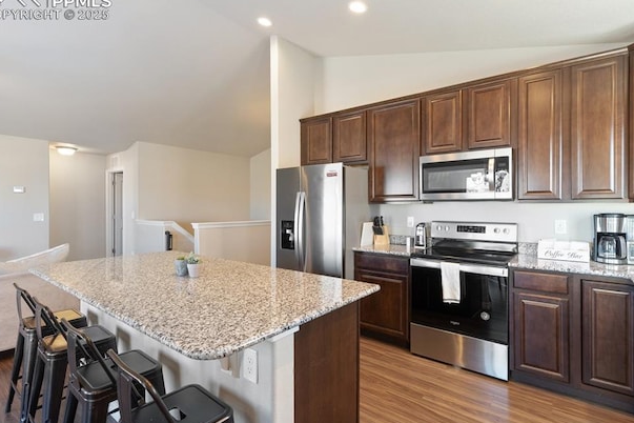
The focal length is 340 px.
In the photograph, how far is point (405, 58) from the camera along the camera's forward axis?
12.0 feet

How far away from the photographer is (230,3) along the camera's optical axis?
9.94 ft

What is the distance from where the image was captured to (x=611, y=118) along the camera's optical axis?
2.30 meters

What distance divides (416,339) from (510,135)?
6.15 ft

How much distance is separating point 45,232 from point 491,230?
6526mm

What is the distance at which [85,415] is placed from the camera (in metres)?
1.35

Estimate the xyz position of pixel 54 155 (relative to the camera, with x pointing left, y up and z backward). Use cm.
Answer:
(504, 108, -642)

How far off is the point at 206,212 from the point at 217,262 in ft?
15.9

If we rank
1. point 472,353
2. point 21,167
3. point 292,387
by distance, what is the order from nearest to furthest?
point 292,387 → point 472,353 → point 21,167

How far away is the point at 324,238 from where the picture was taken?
10.8ft

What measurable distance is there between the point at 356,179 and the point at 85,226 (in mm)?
6213

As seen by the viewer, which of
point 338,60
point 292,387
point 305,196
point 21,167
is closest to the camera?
point 292,387

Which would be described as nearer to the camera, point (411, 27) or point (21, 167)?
point (411, 27)

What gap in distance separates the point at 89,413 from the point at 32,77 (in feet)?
13.9

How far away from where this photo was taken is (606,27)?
2472 millimetres

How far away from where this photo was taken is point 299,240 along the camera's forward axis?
342cm

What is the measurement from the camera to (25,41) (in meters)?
3.34

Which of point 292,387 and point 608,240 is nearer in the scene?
point 292,387

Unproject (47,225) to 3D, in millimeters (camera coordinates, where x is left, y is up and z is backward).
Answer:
(4448, -232, -5540)

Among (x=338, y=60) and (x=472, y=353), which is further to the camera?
(x=338, y=60)

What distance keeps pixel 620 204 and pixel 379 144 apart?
78.4 inches

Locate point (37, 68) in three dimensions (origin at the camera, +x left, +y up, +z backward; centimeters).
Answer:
(315, 161, -376)

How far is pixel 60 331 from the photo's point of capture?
5.12 ft
